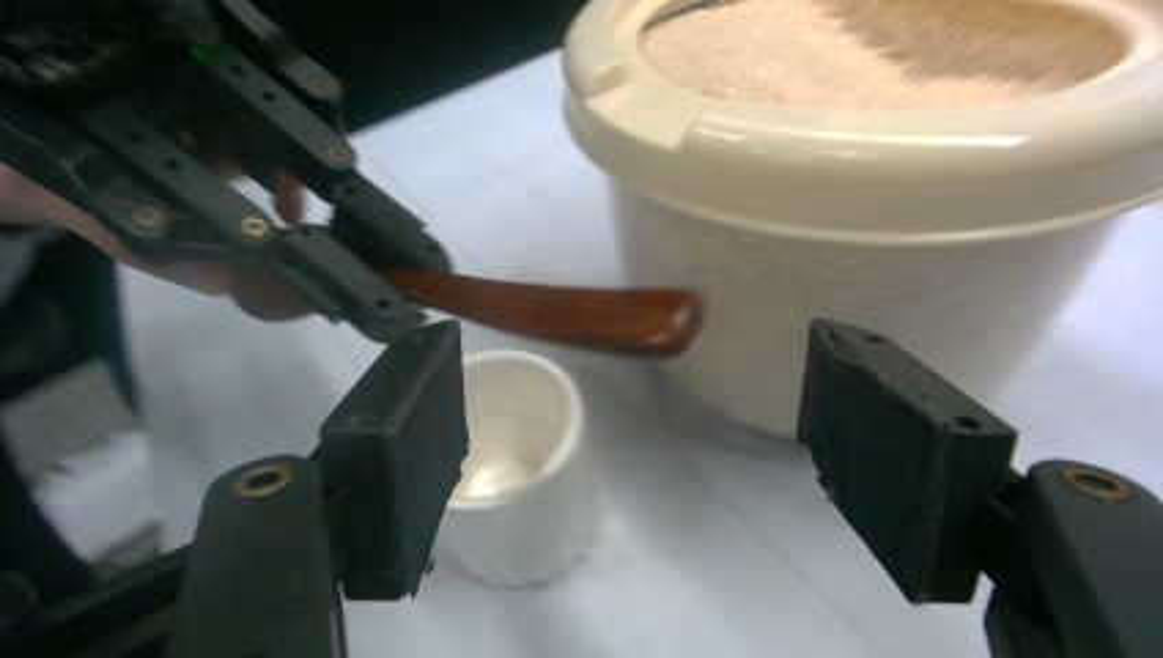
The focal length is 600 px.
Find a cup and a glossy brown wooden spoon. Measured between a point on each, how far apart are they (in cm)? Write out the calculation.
Cup: pixel (519, 527), depth ≈ 18.8 cm
Glossy brown wooden spoon: pixel (473, 297), depth ≈ 15.4 cm
Offset in the image plane ≈ 7.2 cm
Depth offset = 18.8 - 15.4 = 3.4 cm
Straight-line distance = √(offset in the image plane² + depth offset²) = √(7.2² + 3.4²) = 8.0 cm
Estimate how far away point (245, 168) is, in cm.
19.0
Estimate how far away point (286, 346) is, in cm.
34.3
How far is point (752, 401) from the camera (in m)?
0.221
